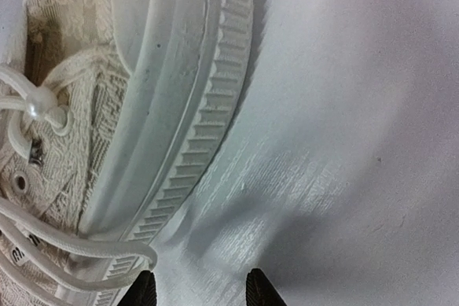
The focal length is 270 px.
According to the wrist camera, the shoe at pixel x=121, y=72 sits relative to the claw's center line at 7.5 cm up.
The lateral shift required before the jaws line up with the shoe at pixel x=121, y=72 is 2.2 cm to the left.
Reaching the eyelet at pixel x=20, y=178 means the fingers travel 6.7 cm to the left, 4.0 cm up and 0.6 cm forward.
From the look of it, the shoe at pixel x=121, y=72 is 6.2 cm from the camera.
